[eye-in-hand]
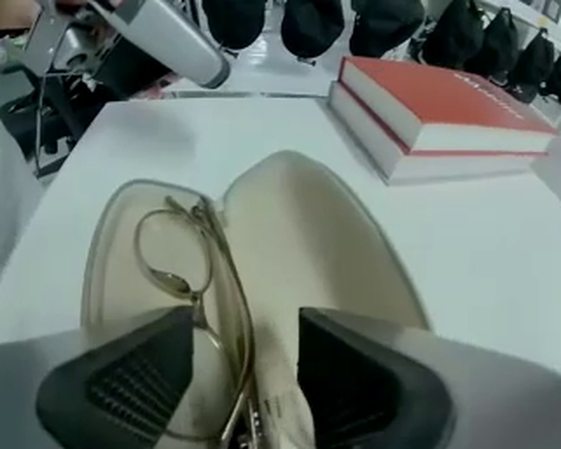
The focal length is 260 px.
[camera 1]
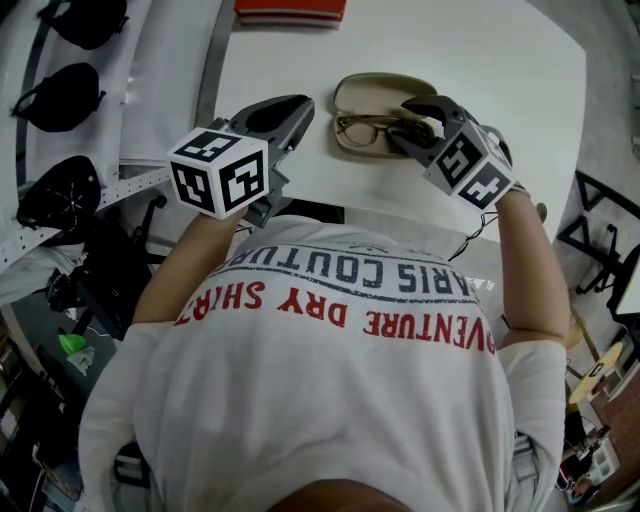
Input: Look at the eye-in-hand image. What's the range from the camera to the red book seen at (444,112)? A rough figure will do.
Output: Approx. 21 cm.
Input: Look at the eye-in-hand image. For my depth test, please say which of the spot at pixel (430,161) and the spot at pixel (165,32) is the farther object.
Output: The spot at pixel (430,161).
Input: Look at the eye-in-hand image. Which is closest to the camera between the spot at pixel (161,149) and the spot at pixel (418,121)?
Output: The spot at pixel (418,121).
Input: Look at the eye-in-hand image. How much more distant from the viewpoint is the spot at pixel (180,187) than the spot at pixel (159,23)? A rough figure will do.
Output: Approx. 6 cm.
